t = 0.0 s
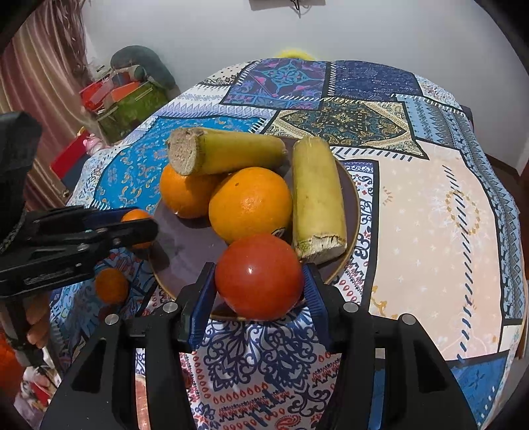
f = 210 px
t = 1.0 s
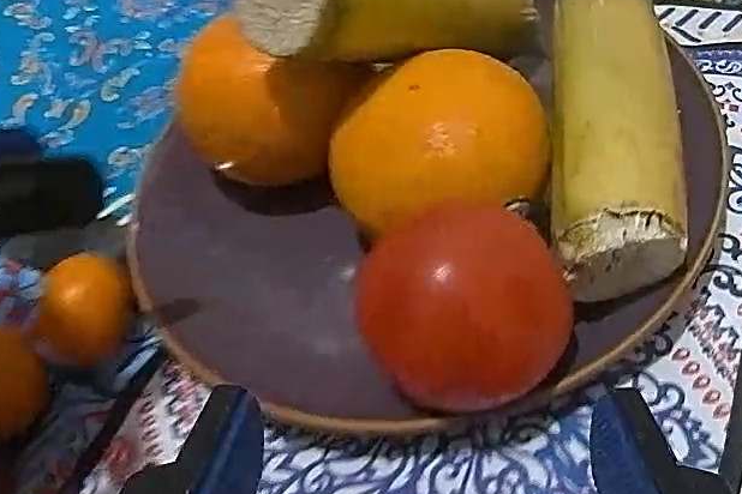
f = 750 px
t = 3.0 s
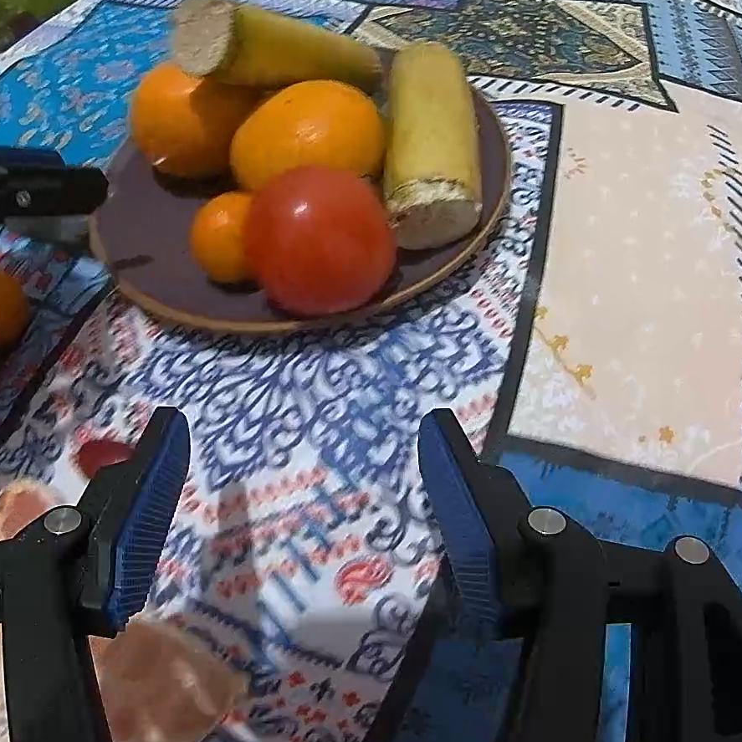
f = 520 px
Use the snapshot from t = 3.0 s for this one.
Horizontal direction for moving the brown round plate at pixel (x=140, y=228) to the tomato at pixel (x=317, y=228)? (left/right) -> right
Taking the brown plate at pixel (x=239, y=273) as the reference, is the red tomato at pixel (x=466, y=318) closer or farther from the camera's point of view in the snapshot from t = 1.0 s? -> closer
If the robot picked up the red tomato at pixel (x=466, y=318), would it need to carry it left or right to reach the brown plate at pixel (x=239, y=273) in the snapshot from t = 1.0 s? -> left
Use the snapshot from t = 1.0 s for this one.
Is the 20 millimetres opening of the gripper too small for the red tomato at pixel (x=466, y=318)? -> yes
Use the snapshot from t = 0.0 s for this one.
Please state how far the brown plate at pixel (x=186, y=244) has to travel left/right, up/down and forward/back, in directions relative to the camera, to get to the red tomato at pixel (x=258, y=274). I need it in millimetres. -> right 67 millimetres, down 4 millimetres, back 83 millimetres
